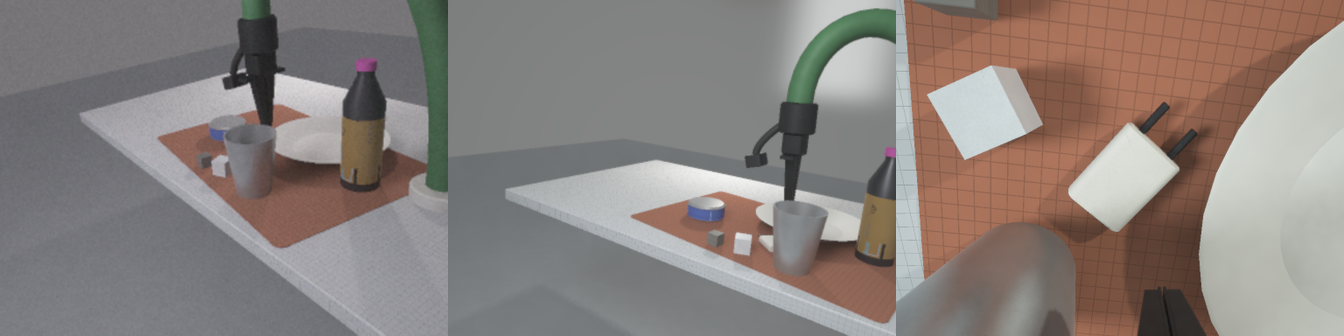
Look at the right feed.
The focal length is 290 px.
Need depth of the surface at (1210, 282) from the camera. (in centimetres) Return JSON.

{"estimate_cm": 14.7}

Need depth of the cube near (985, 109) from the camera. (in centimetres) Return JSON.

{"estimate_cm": 11.7}

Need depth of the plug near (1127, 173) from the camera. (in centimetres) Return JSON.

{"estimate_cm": 14.0}

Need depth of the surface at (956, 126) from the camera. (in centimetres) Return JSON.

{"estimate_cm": 11.8}

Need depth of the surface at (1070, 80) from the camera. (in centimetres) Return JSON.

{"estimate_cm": 14.1}

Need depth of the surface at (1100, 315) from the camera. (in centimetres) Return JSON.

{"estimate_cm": 18.0}

